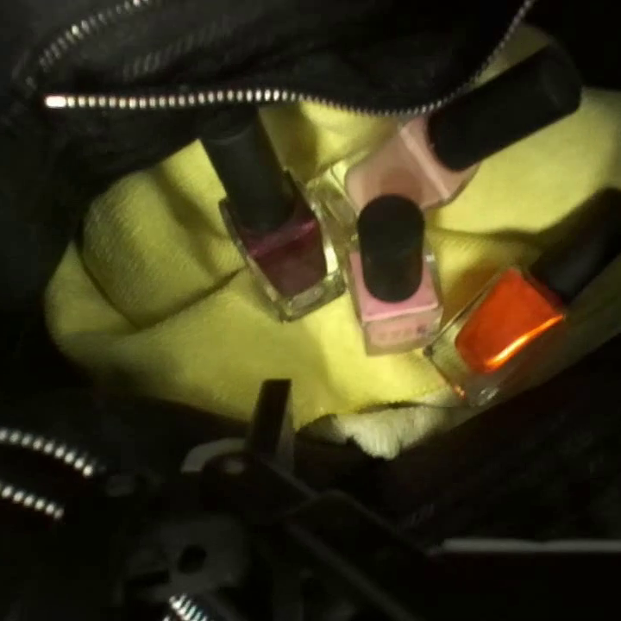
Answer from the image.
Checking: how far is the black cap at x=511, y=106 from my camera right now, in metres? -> 0.163 metres.
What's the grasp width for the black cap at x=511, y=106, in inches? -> 0.7 inches.
